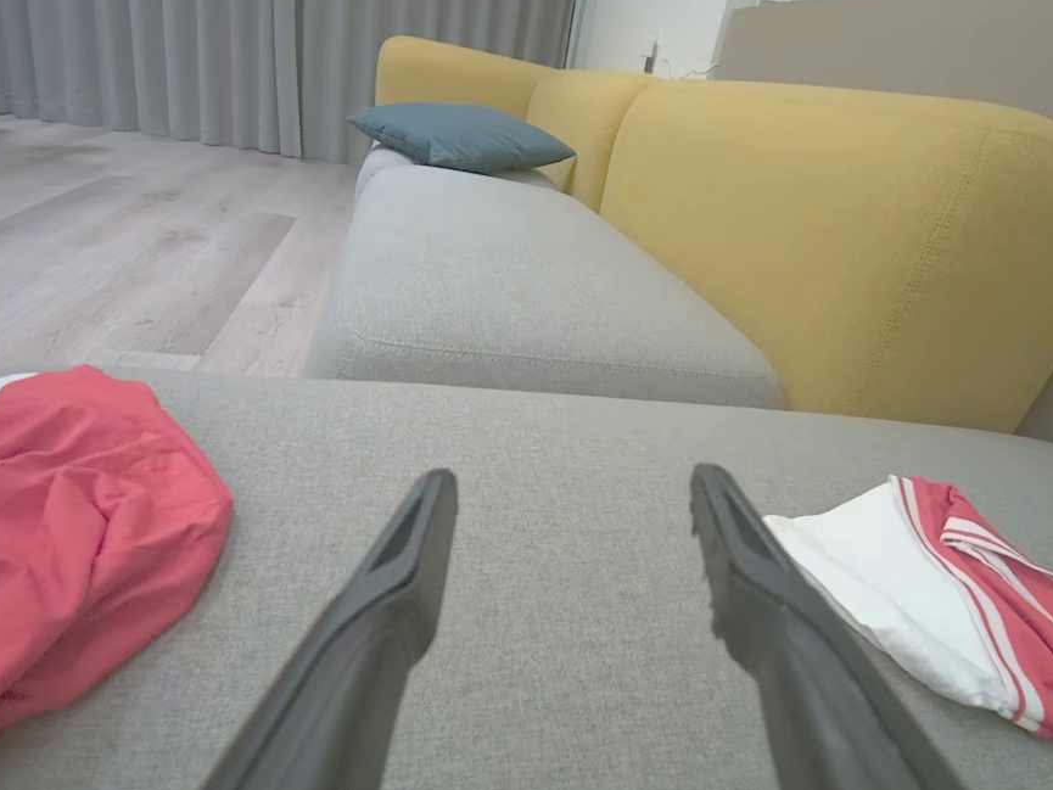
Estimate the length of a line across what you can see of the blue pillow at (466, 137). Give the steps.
Physical span ~ 65.5 cm
Opposite edges: (350, 123), (574, 151)
Apparent span = sqrt((574 - 350)**2 + (151 - 123)**2) = 226 px
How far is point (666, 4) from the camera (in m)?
2.057
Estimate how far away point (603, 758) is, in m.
0.211
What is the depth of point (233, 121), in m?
3.110
